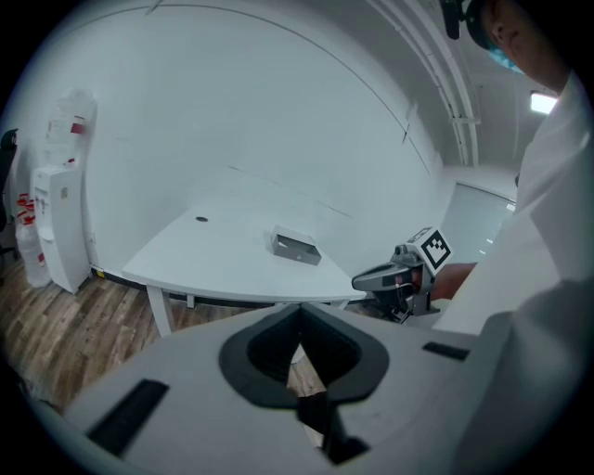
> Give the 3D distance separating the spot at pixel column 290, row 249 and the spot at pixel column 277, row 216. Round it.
about 35 centimeters
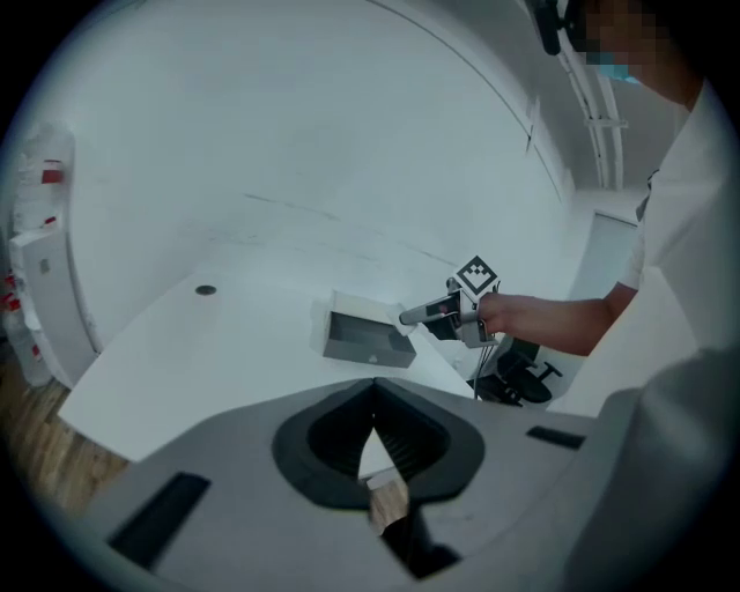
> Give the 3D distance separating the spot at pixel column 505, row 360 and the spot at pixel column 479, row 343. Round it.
about 157 centimeters
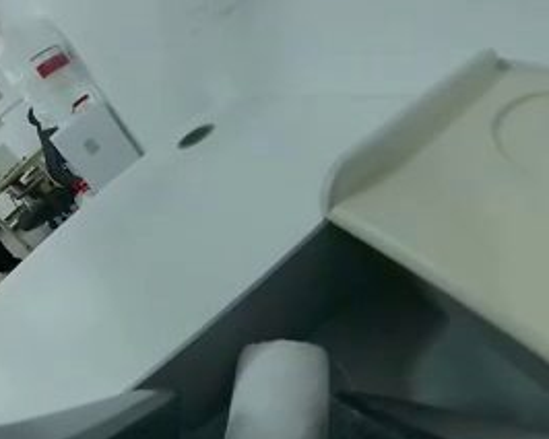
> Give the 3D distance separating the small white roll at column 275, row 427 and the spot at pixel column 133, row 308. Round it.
about 17 centimeters
